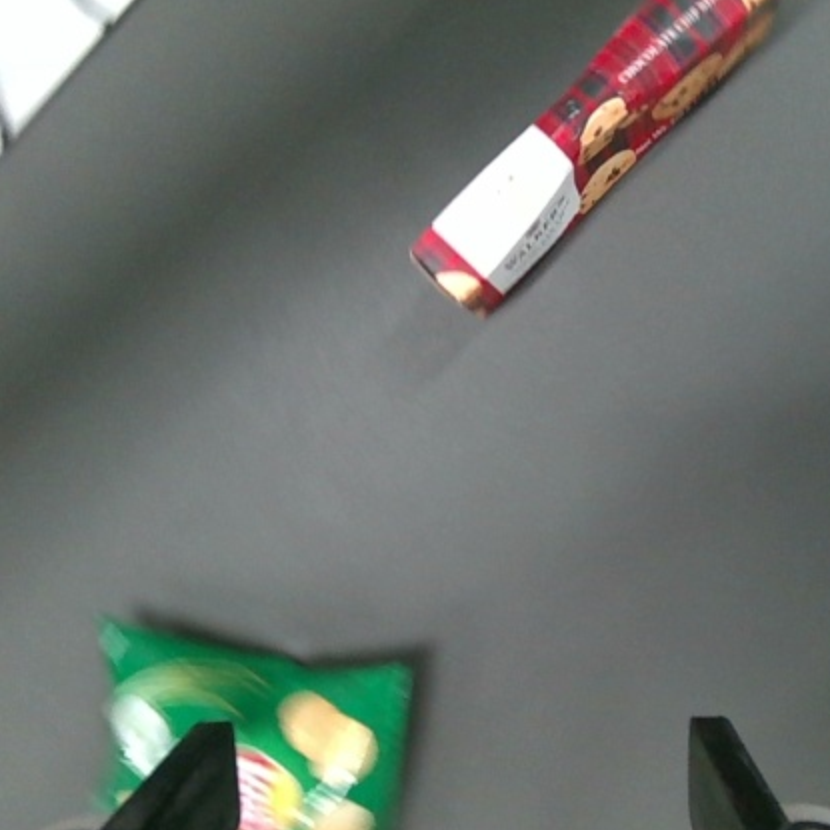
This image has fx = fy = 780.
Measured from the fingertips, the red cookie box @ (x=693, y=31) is 0.36 m away.
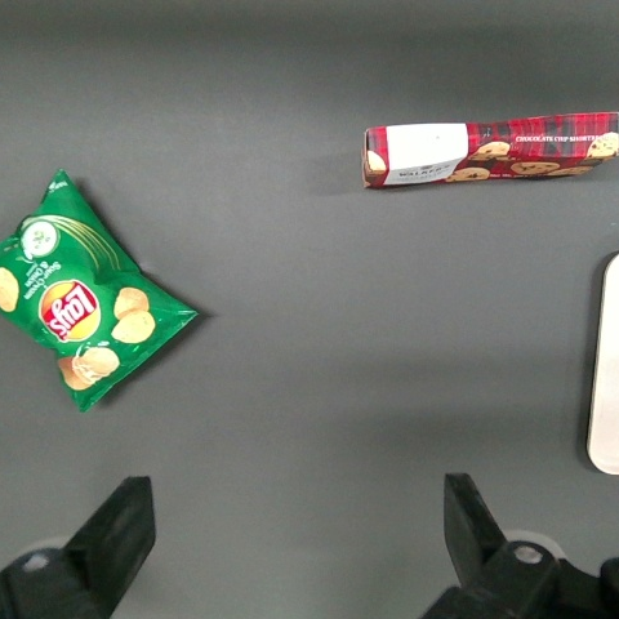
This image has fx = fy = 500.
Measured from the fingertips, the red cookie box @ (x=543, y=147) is 0.42 m away.
